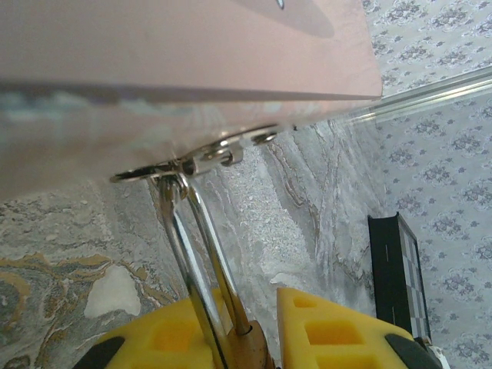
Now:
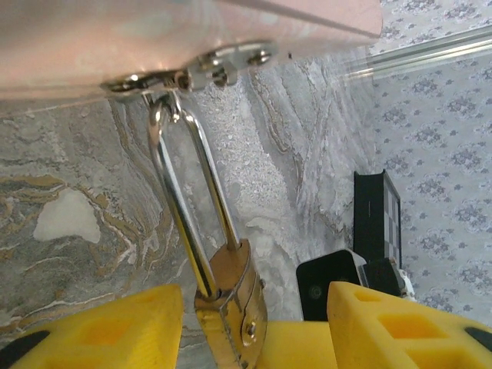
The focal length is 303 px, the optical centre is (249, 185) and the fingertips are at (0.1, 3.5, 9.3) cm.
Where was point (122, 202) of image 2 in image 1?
[159, 272]
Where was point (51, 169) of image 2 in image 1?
[99, 248]
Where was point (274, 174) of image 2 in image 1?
[292, 228]
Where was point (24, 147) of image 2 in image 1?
[79, 231]
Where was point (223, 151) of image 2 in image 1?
[245, 212]
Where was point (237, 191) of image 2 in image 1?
[260, 249]
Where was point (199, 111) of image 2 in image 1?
[222, 178]
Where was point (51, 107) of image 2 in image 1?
[99, 192]
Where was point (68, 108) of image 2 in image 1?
[113, 191]
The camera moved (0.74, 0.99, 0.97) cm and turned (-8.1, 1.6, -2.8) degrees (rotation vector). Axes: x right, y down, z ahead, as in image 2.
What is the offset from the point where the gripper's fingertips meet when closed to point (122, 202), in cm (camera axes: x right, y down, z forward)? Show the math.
Same point in image 1: (159, 272)
Lens distortion: small
With the camera's turn undone = (159, 272) rotated by (8.1, -1.6, 2.8) degrees = (149, 223)
Parallax in x = 149 − 122 = 27 px
Pixels from centre = 149 − 249 = -100 px
Depth = (focal length × move right − pixels from centre × move ahead) / parallax = (303 × 0.74 − (-100) × 0.97) / 27 = (224.22 − (-97)) / 27 = 321.22 / 27 = 11.9 cm
Right of the camera = (x − centre x) × depth / focal length = (122 − 249) × 11.9 / 303 = -5.0 cm
Down from the camera = (y − centre y) × depth / focal length = (202 − 185) × 11.9 / 303 = 0.7 cm
Offset = (right, down, depth) − fingertips = (-5.0, 0.7, 11.9) − (0.1, 3.5, 9.3) = (-5.1, -2.8, 2.6) cm
Is that point where the fingertips would close? no
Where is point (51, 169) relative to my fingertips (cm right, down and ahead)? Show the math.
Same point in image 1: (99, 248)
Lens distortion: small
With the camera's turn undone = (99, 248) rotated by (8.1, -1.6, 2.8) degrees = (89, 197)
Parallax in x = 89 − 51 = 38 px
Pixels from centre = 89 − 249 = -160 px
Depth = (focal length × move right − pixels from centre × move ahead) / parallax = (303 × 0.74 − (-160) × 0.97) / 38 = (224.22 − (-155.2)) / 38 = 379.42 / 38 = 10.0 cm
Right of the camera = (x − centre x) × depth / focal length = (51 − 249) × 10.0 / 303 = -6.5 cm
Down from the camera = (y − centre y) × depth / focal length = (169 − 185) × 10.0 / 303 = -0.5 cm
Offset = (right, down, depth) − fingertips = (-6.5, -0.5, 10.0) − (0.1, 3.5, 9.3) = (-6.6, -4.0, 0.7) cm
Is that point where the fingertips would close? no
